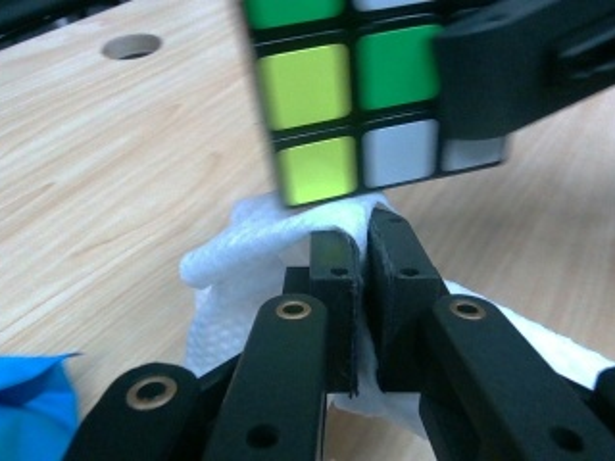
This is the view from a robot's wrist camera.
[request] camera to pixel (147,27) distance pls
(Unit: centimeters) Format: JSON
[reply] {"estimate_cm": 37.8}
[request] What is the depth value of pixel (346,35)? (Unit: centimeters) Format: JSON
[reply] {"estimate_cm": 7.3}
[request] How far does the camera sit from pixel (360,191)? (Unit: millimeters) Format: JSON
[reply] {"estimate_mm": 95}
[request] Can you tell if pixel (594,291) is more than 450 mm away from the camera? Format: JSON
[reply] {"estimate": false}
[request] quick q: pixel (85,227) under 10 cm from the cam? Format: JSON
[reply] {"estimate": false}
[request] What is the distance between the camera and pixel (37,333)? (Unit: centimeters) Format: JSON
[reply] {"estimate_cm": 17.6}
